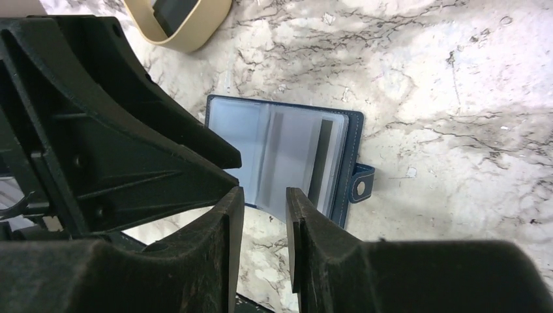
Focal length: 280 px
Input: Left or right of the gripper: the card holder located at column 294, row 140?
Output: My answer: right.
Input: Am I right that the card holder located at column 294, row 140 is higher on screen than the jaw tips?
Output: Yes.
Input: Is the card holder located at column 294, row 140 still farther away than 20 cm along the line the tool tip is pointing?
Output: no
